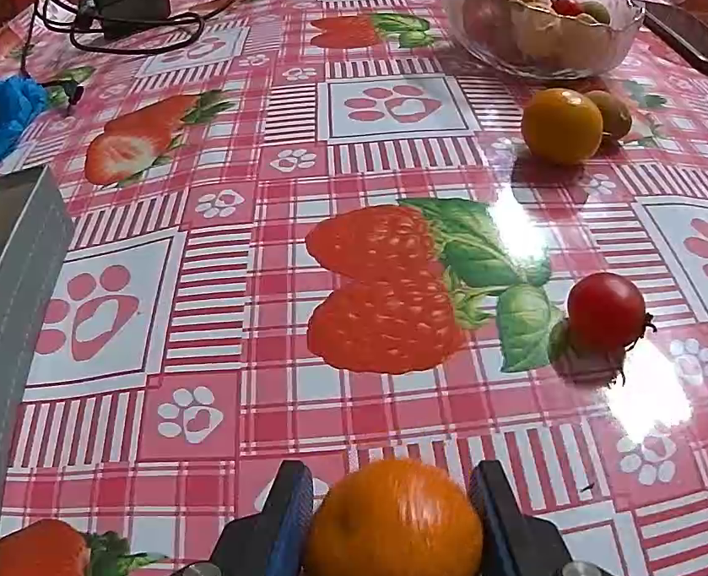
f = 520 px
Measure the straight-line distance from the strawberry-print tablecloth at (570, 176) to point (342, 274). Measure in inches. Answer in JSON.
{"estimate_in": 4.4}
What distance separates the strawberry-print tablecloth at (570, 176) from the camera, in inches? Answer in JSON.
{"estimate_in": 8.1}
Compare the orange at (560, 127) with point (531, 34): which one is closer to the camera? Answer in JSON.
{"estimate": "orange at (560, 127)"}
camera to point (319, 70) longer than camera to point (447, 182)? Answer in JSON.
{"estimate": true}
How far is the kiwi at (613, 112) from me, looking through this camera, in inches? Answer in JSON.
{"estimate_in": 8.3}
